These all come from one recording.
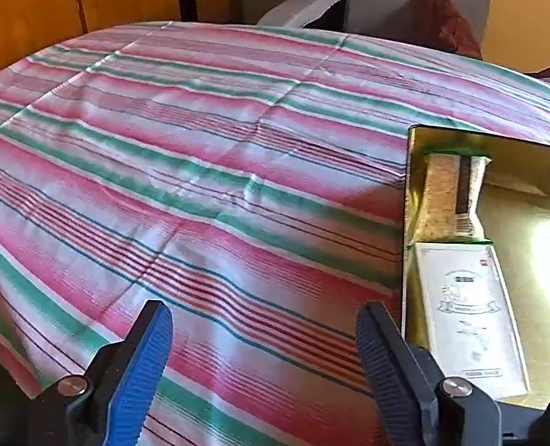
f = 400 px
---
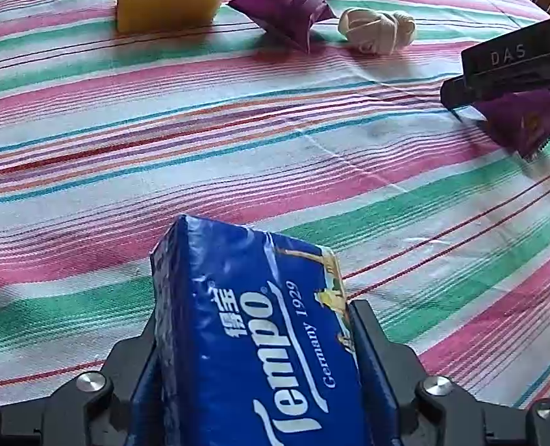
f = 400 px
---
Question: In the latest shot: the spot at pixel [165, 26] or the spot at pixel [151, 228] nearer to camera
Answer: The spot at pixel [151, 228], it seems.

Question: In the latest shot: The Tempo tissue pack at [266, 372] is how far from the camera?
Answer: It's roughly 8.3 centimetres from the lens.

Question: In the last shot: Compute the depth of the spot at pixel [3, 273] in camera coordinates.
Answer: 11.3 centimetres or so.

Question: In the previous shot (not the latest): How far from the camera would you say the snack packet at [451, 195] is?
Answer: About 27.1 centimetres.

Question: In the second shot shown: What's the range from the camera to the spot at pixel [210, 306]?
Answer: Its depth is about 8.5 centimetres.

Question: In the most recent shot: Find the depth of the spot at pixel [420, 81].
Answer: Around 23.7 centimetres.

